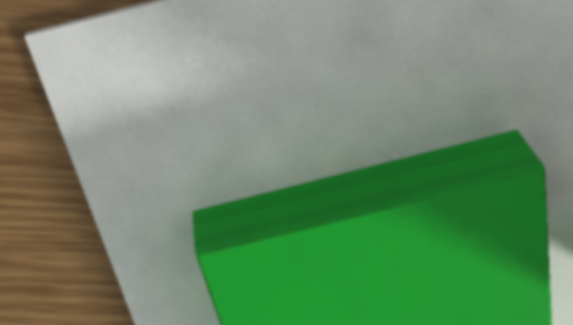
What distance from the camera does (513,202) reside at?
0.23 m

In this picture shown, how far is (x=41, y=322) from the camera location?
261 millimetres

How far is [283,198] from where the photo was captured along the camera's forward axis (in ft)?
0.78

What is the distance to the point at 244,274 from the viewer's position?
0.23 metres

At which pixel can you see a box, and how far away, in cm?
(379,276), 23.6 cm

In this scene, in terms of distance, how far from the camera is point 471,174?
0.23 meters

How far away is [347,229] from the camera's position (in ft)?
0.74
